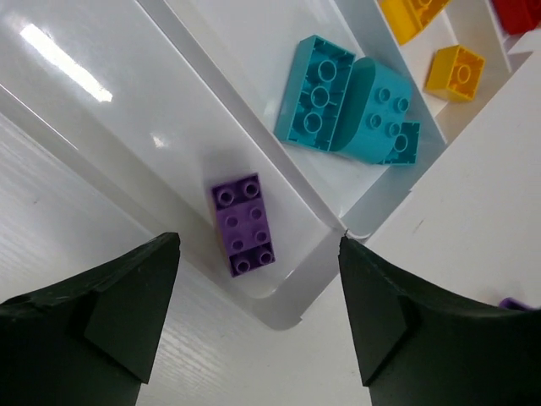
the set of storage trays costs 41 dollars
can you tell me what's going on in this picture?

a black two-fingered gripper is held over white trays with colourful toy bricks sorted in them.

Depth estimate for pixel (280, 109), please. Roughly is fine.

About 218 millimeters.

How far off is pixel (373, 130) from the white tray at (292, 292)? Roughly is fine.

About 124 millimeters.

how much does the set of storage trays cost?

the set of storage trays costs 41 dollars.

How far back from the lens is pixel (221, 182)? Roughly is fine.

About 215 millimeters.

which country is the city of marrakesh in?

morocco

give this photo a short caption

gripper above sorted toy bricks

Say the depth of pixel (373, 130). Roughly is fine.

About 205 millimeters.

